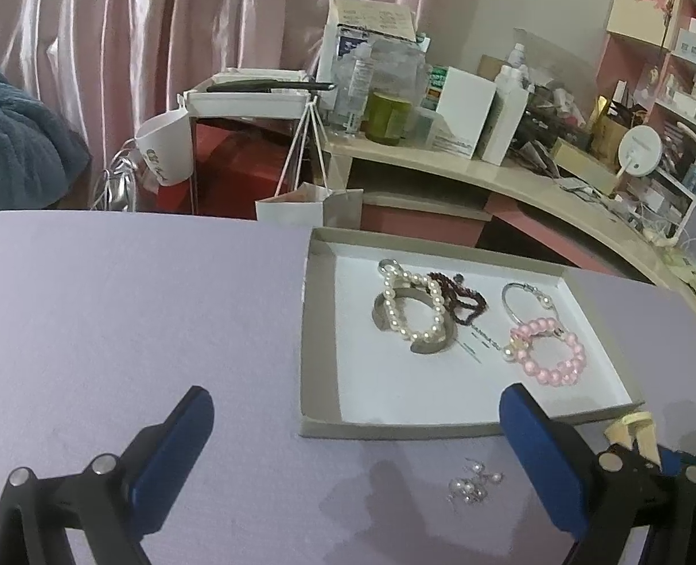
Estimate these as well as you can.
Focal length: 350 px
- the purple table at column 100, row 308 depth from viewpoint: 23.5 cm
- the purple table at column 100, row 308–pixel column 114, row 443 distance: 12.1 cm
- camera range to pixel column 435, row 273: 32.5 cm
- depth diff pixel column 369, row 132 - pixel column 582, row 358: 37.3 cm
